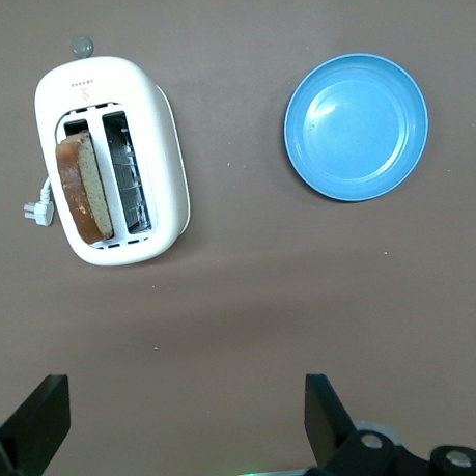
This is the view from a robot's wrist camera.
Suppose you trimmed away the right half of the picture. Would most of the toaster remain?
Yes

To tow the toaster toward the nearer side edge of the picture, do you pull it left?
Yes

